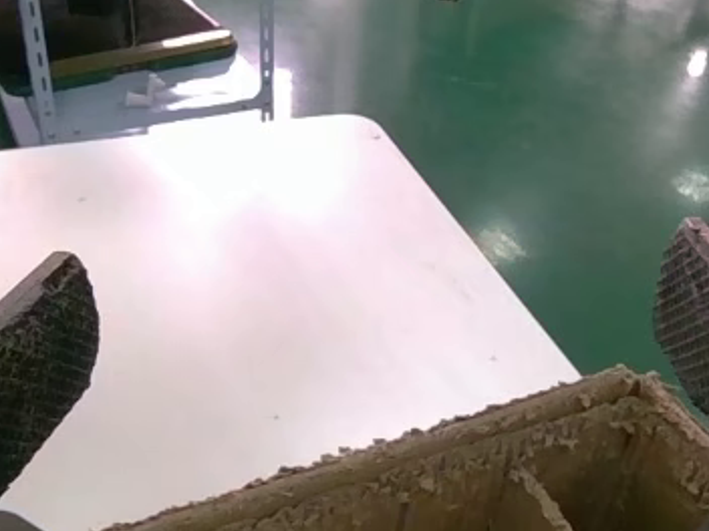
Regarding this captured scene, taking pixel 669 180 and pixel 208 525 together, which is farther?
pixel 669 180

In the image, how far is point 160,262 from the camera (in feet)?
2.973

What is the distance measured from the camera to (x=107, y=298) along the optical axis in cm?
85.5

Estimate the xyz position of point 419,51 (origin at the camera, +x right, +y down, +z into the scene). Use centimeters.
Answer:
(22.4, -74.5, 300.9)

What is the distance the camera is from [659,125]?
265.1cm

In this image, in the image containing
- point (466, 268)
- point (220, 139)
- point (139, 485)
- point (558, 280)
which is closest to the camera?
point (139, 485)

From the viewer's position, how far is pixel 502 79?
9.376 feet

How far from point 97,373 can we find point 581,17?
2.956m

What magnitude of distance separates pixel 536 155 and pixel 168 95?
3.770ft

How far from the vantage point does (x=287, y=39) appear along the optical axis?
3052 millimetres

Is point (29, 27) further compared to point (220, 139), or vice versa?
point (29, 27)

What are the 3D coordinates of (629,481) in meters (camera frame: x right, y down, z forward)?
(0.147, 0.115, 0.490)

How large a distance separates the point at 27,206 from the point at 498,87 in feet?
6.852

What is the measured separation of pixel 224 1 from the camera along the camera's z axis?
3062mm

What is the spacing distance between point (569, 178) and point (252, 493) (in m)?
2.137

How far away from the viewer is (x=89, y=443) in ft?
2.347

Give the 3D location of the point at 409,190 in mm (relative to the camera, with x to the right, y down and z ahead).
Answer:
(63, -89, 1027)

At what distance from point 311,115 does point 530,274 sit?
35.88 inches

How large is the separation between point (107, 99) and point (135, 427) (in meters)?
1.112

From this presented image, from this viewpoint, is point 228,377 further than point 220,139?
No

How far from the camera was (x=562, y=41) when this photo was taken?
3.130 metres

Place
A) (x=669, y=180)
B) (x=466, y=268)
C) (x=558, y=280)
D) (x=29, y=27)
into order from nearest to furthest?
(x=466, y=268) → (x=29, y=27) → (x=558, y=280) → (x=669, y=180)

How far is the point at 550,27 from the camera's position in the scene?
3.215m
